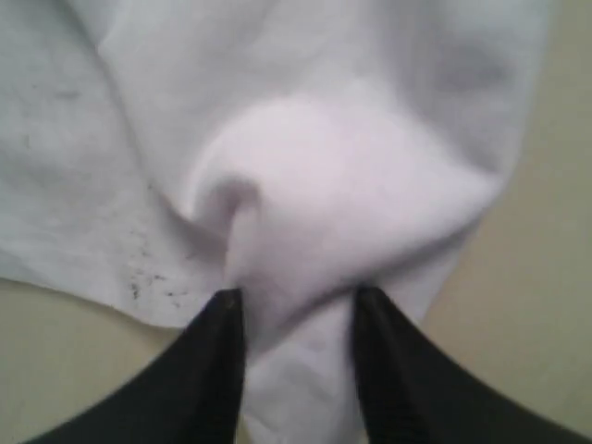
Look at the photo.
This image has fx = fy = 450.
- horizontal and vertical end effector correction for the cloth at (x=425, y=199): right 1.2 inches, then up 1.3 inches
